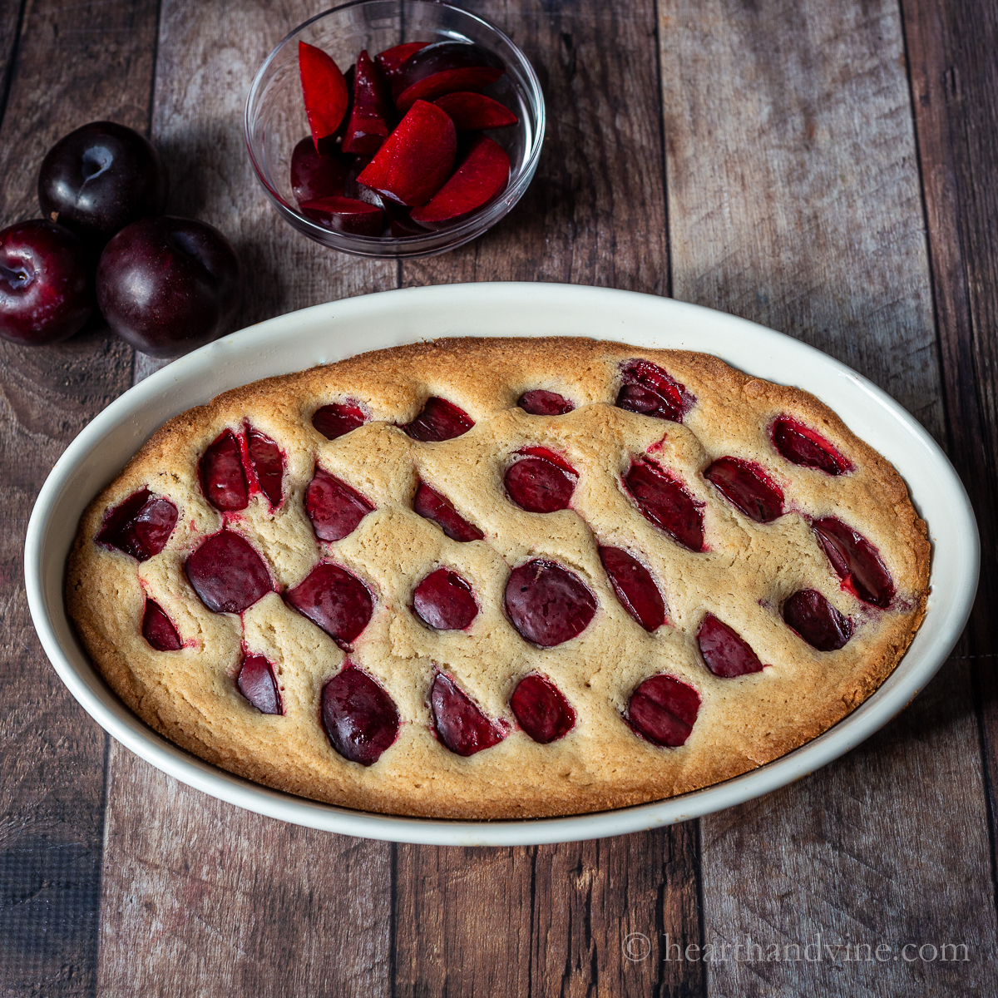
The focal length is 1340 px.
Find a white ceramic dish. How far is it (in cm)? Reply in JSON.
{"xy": [499, 318], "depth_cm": 50.0}
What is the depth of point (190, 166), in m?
0.550
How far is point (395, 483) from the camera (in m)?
0.470
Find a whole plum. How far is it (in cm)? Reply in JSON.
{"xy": [168, 284], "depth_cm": 49.0}
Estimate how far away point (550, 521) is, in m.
0.465
